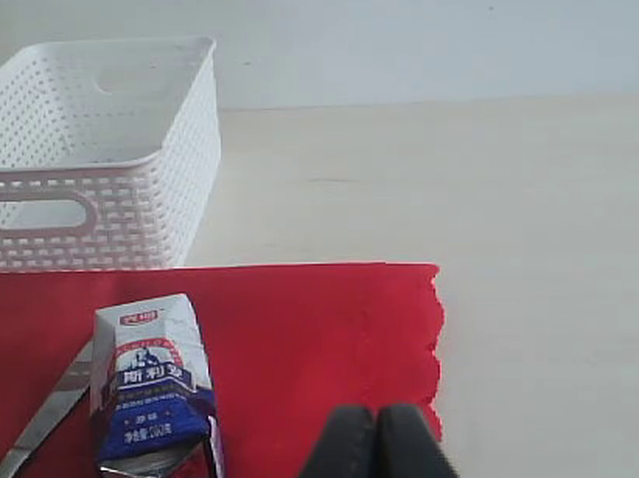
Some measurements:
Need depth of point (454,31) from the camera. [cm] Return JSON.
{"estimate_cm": 64.6}
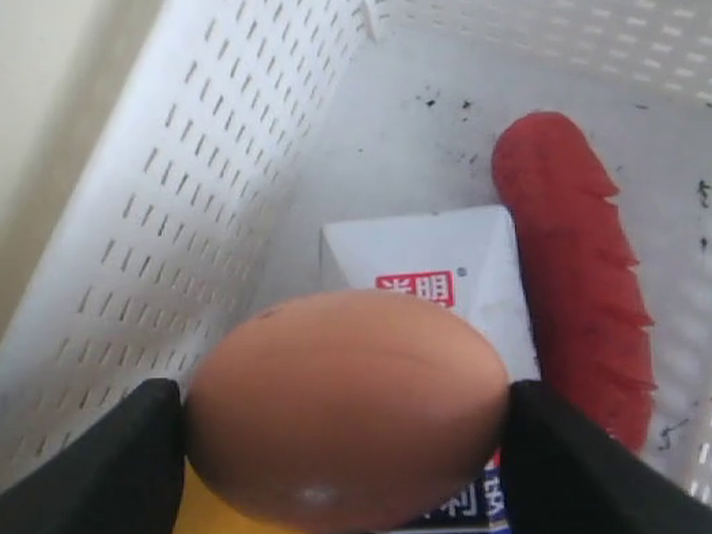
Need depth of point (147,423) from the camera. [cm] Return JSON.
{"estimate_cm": 9.9}
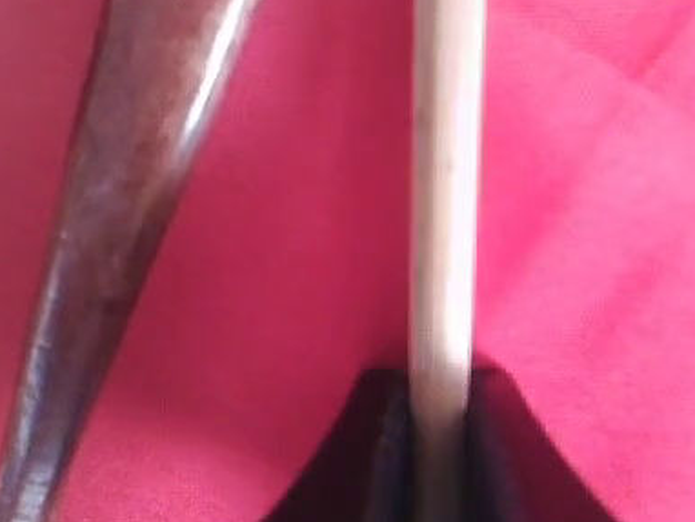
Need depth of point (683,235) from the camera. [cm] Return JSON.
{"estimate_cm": 11.1}
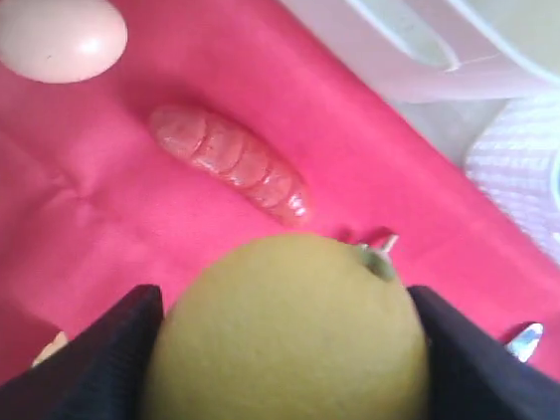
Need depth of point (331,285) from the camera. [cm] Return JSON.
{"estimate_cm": 9.1}
